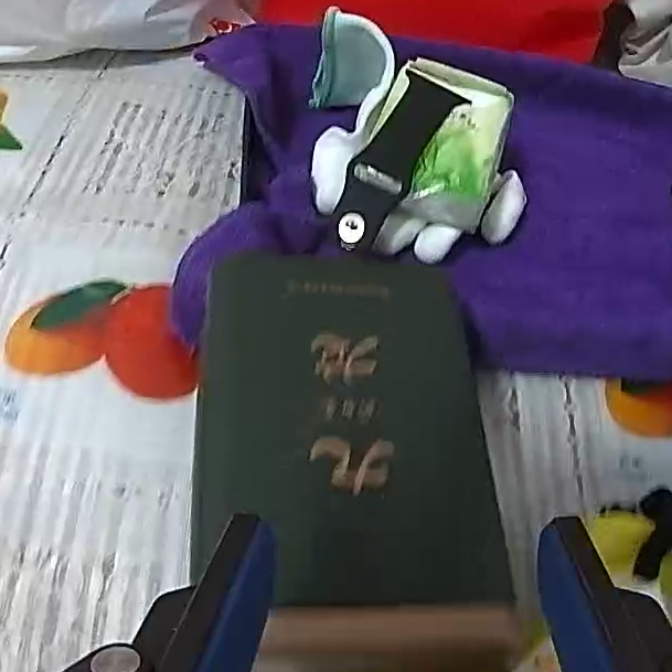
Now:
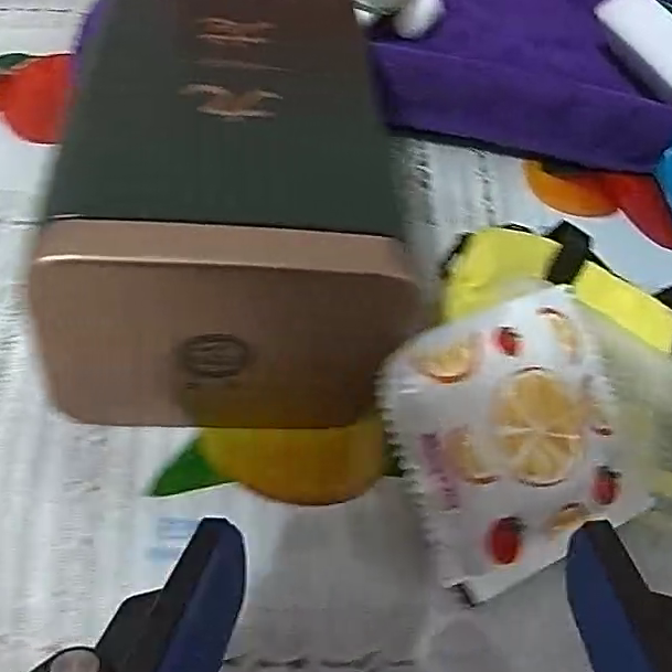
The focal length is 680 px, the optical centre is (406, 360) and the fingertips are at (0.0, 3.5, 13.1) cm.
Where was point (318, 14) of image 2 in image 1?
[418, 319]
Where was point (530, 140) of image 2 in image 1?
[611, 367]
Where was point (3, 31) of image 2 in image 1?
[91, 247]
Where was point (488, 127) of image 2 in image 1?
[572, 361]
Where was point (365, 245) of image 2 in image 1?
[486, 616]
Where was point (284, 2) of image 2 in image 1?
[385, 302]
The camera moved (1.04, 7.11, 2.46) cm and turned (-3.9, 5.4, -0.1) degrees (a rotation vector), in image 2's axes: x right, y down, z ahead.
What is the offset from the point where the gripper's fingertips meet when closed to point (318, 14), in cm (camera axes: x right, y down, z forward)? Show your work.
Match in image 1: (418, 319)
Lens distortion: too large to triangulate
Depth: about 17.4 cm
Right of the camera: about -2.5 cm
Down from the camera: about -9.8 cm
Offset = (right, down, depth) - fingertips = (-2.5, -9.8, 17.4) - (0.0, 3.5, 13.1) = (-2.5, -13.3, 4.3) cm
Would closing now pinch that exact spot? no
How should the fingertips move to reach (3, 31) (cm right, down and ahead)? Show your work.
Match in image 1: (91, 247)
Lens distortion: too large to triangulate
Depth: about 22.4 cm
Right of the camera: about -16.9 cm
Down from the camera: about -13.8 cm
Offset = (right, down, depth) - fingertips = (-16.9, -13.8, 22.4) - (0.0, 3.5, 13.1) = (-16.9, -17.3, 9.3) cm
Would closing now pinch that exact spot? no
